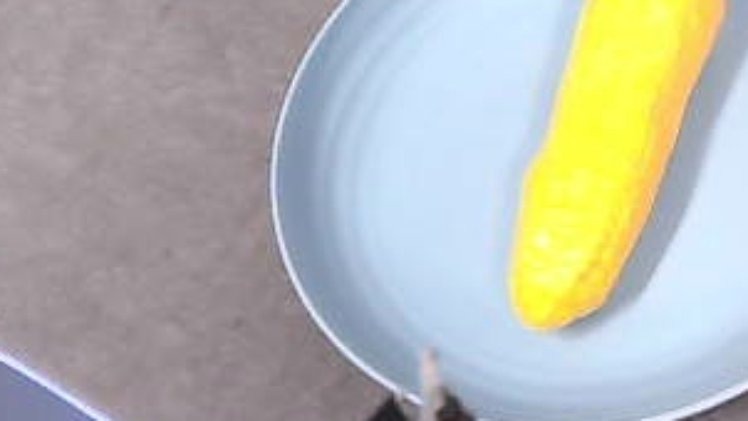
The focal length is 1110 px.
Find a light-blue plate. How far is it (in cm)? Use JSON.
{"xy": [412, 122], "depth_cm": 38.3}
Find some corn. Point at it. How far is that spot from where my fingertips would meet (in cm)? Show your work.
Where the fingertips would meet: at (422, 419), depth ≈ 13.4 cm
Corn: at (655, 3), depth ≈ 33.4 cm
Ahead = object depth - fingertip depth = 33.4 - 13.4 = 20.0 cm
Right of the fingertips ≈ 6.9 cm
Down from the fingertips ≈ -8.6 cm
Total distance = √(ahead² + right² + down²) = √(20.0² + 6.9² + (-8.6)²) = 22.8 cm
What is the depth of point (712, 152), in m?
0.347
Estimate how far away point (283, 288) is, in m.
0.374
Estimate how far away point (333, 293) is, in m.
0.347
